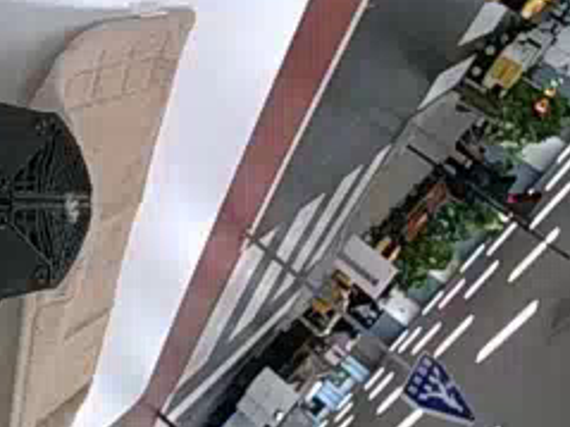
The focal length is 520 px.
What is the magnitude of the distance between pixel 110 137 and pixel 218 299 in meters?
4.377

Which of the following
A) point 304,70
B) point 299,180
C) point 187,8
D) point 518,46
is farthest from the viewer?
point 518,46

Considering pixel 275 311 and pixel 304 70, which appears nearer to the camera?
pixel 304 70

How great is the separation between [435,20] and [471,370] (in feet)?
16.339

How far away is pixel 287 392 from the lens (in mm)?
8913

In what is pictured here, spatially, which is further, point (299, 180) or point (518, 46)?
point (518, 46)

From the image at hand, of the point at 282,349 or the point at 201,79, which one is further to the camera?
the point at 282,349

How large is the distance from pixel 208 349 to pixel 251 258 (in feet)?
5.041

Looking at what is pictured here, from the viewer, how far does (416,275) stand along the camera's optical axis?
37.009 ft

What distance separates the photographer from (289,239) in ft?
18.206

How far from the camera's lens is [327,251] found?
8.104 metres

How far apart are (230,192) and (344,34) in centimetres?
118.6

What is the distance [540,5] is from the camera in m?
3.547

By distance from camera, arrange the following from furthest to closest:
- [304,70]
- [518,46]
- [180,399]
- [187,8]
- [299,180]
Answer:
[518,46], [180,399], [299,180], [304,70], [187,8]

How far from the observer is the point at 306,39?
2.718m

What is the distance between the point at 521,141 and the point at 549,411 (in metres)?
5.444

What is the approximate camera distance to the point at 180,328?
4296mm

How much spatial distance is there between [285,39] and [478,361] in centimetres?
778.3

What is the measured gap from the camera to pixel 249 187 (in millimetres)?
3465

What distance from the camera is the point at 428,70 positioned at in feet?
19.360

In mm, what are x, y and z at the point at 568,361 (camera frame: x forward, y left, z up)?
(4727, -2536, -1323)

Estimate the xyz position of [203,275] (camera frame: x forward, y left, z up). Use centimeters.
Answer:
(390.2, 61.6, -46.7)

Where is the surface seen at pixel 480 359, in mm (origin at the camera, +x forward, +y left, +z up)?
(7422, -2750, -2050)
